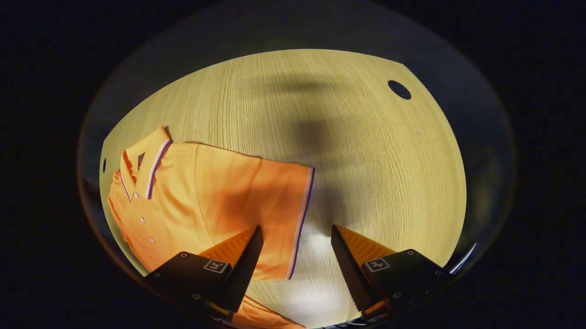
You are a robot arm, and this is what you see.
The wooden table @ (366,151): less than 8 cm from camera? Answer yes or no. no
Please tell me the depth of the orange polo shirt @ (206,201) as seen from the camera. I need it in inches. 5.5 in
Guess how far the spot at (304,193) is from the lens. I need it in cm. 14.5 cm
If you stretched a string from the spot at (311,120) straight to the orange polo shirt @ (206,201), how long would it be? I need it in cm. 15.9 cm
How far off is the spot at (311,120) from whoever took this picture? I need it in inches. 6.3 in
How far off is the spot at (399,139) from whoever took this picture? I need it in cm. 15.8 cm
